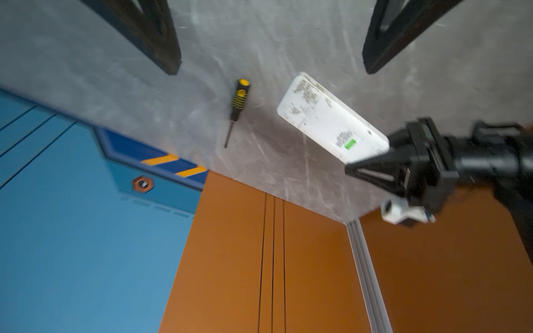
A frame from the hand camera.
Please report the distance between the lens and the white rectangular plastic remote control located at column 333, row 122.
8.9 inches
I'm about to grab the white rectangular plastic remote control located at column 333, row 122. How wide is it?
2.2 inches
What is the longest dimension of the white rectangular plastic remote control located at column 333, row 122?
5.1 inches
